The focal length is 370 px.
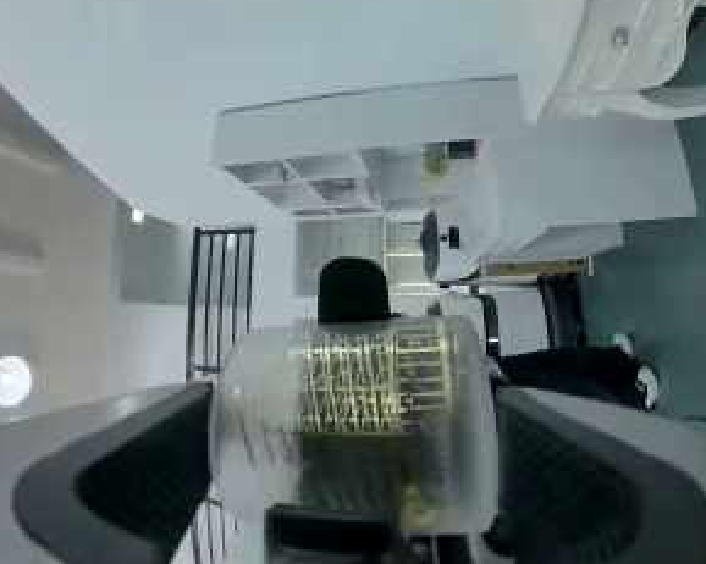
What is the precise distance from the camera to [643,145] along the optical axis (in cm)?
114.0

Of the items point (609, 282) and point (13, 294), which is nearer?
point (609, 282)

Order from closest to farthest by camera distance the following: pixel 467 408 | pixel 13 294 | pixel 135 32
pixel 467 408 < pixel 135 32 < pixel 13 294

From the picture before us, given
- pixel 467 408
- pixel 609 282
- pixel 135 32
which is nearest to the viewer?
pixel 467 408

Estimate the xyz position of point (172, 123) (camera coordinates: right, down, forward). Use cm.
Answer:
(-82.2, -68.8, 145.0)

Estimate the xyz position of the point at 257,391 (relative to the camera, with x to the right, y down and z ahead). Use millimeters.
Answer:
(-28, 33, 108)

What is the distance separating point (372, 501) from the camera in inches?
4.17

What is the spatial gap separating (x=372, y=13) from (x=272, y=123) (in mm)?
650

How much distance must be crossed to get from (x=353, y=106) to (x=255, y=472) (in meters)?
1.416

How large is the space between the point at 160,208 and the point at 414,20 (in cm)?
261.5

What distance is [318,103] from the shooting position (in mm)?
1338

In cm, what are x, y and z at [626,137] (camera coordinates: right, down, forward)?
(105.5, -50.2, 115.0)

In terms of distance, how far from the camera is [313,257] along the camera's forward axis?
3.662 m

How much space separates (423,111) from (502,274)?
148.6 cm

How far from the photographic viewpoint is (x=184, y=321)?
3855mm

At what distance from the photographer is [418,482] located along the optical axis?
4.12 inches

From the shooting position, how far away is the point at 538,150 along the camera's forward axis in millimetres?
1210

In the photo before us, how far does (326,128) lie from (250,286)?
252.1 centimetres

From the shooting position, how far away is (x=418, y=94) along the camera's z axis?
1.275 metres

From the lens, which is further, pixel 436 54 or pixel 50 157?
pixel 50 157

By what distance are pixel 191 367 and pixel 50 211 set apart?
7.809ft

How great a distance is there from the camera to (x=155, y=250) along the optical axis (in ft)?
12.782

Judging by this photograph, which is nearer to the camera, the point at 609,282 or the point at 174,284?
the point at 609,282
